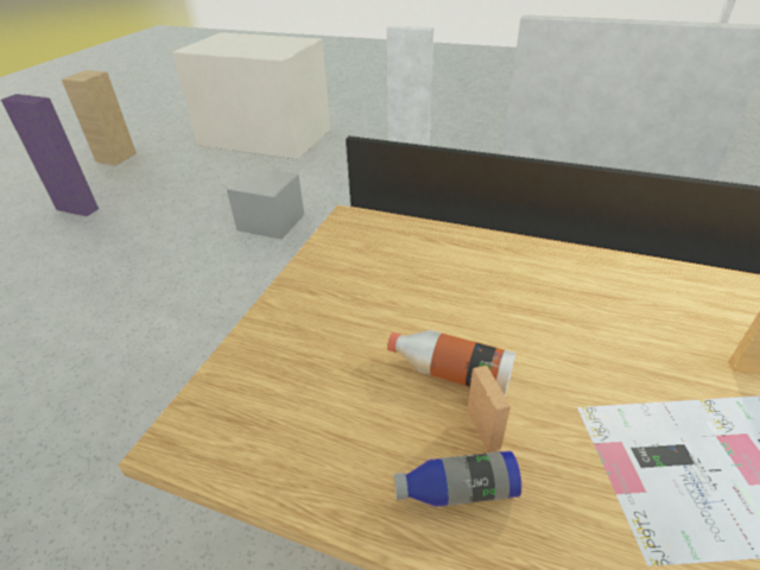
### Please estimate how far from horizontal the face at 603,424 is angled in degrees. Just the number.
0

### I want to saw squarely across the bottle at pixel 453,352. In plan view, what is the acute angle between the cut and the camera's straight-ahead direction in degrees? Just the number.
23

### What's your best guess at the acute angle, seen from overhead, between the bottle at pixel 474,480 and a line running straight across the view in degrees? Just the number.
6

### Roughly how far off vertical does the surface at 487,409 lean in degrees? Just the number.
1

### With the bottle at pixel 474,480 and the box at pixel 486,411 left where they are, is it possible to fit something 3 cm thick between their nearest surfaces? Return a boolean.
false

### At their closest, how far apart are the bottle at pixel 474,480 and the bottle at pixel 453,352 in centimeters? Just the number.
9

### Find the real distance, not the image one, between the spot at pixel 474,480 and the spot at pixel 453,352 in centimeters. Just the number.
19

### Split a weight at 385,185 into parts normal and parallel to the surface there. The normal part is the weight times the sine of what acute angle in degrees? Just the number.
0

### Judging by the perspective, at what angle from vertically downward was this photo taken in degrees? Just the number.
51

